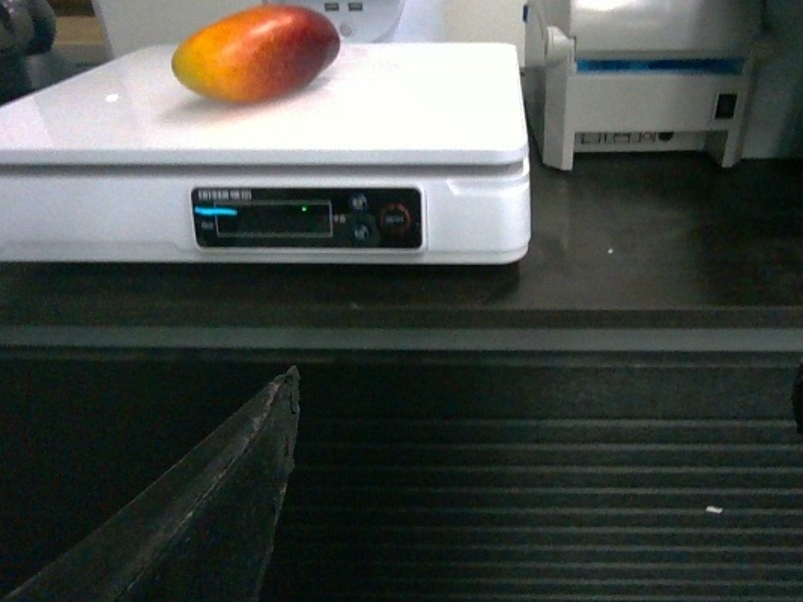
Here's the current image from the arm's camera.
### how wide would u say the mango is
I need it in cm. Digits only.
6

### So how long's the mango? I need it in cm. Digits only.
11

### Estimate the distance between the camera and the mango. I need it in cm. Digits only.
38

